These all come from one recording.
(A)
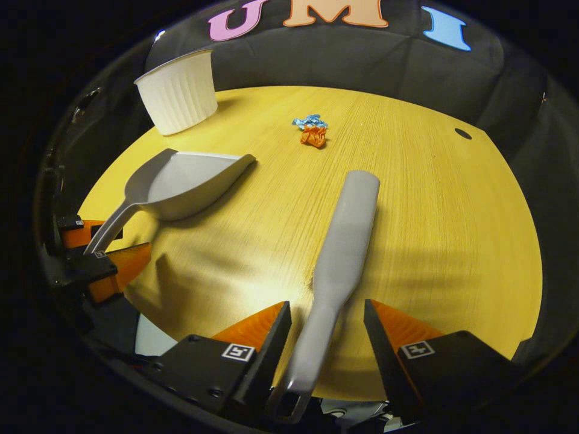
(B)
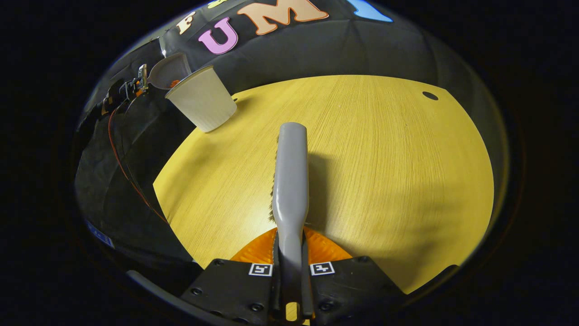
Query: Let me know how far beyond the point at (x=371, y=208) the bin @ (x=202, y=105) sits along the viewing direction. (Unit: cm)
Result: The bin @ (x=202, y=105) is 15.2 centimetres farther back.
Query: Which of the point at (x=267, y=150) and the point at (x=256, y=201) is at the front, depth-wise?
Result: The point at (x=256, y=201) is nearer the lens.
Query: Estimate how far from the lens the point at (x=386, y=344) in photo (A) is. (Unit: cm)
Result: Roughly 7.0 centimetres from the viewpoint.
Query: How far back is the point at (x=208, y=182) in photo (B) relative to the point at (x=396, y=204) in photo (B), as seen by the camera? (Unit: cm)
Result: The gap is 11.1 centimetres.
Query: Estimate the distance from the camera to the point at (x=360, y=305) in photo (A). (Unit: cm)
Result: Depth: 16.0 centimetres.
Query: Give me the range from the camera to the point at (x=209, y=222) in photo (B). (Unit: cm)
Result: It's roughly 17.2 centimetres from the lens.
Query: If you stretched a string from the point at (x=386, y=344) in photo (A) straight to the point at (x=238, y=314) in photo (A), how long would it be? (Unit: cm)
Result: I'd say 14.7 centimetres.
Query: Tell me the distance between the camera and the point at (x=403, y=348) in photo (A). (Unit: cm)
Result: The camera is 5.8 centimetres from the point at (x=403, y=348) in photo (A).
